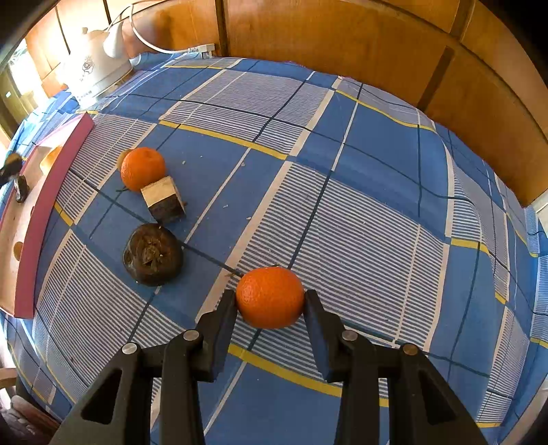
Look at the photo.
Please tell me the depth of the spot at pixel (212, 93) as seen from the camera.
Approx. 0.223 m.
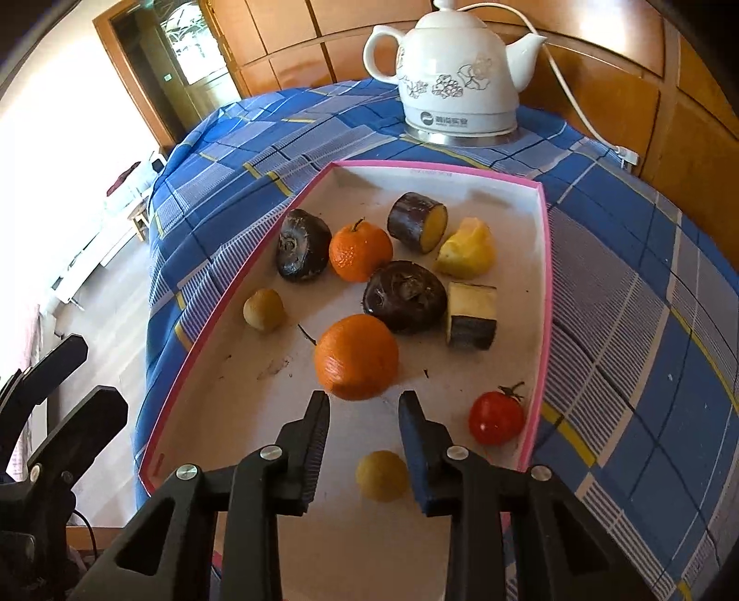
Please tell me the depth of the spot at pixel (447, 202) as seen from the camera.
Approx. 0.212 m.
